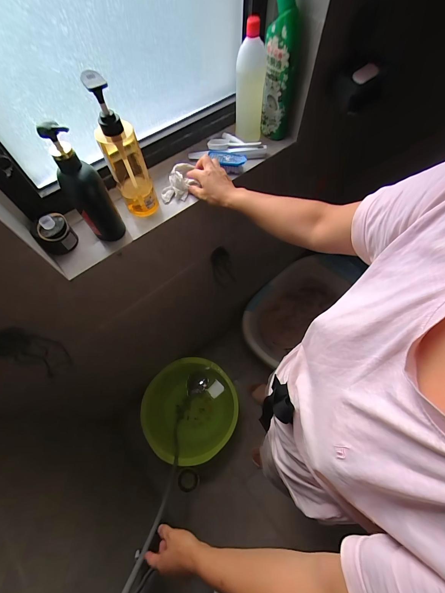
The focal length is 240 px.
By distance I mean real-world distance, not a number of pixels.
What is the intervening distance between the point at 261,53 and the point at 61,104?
0.43m

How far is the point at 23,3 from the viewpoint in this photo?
1.202ft

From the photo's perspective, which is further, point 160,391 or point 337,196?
point 160,391

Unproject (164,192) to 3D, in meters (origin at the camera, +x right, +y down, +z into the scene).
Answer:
(-0.135, -0.232, 0.597)

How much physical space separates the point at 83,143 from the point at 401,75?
2.309ft

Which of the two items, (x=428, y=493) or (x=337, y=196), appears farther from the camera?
(x=337, y=196)

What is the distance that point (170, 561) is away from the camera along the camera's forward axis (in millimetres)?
349

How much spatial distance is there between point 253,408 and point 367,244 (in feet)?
3.57

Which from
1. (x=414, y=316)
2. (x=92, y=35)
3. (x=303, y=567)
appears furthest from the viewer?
(x=92, y=35)

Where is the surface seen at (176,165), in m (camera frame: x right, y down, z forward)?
(-0.102, -0.287, 0.590)

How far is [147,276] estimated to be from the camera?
65.4 cm

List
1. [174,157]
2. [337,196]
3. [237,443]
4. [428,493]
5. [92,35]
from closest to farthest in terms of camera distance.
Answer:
[428,493], [92,35], [174,157], [337,196], [237,443]

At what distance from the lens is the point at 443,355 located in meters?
0.17

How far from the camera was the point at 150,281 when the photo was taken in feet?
2.23

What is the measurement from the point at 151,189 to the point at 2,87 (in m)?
0.24

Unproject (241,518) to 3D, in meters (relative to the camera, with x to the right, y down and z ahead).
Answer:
(0.079, 0.943, 0.924)

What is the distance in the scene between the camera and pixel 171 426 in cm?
114.7

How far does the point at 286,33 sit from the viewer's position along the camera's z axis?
52.8 centimetres

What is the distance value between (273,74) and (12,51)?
1.570 ft

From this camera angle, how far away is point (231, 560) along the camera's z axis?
307 mm

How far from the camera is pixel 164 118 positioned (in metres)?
0.61

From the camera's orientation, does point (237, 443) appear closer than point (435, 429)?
No

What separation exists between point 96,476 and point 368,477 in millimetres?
1101
